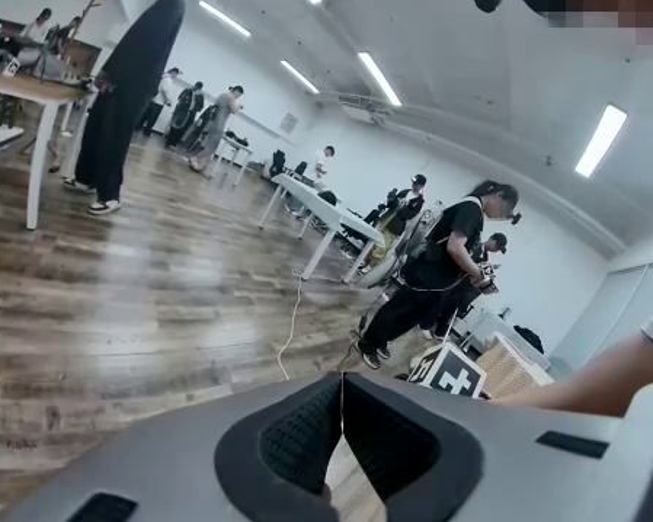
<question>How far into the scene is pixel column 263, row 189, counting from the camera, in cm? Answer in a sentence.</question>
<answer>The camera sees pixel column 263, row 189 at a depth of 542.6 cm.</answer>
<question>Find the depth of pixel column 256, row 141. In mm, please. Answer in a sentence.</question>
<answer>Relative to the camera, pixel column 256, row 141 sits at a depth of 6198 mm.</answer>
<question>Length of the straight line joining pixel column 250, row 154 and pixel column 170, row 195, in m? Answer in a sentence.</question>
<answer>Pixel column 170, row 195 lies at a distance from pixel column 250, row 154 of about 2.267 m.</answer>
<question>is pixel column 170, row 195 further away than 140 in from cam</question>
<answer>No.</answer>
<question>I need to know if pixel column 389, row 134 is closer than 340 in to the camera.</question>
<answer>Yes.</answer>
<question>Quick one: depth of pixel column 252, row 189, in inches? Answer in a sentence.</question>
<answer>Pixel column 252, row 189 lies at roughly 186.7 in from the camera.</answer>
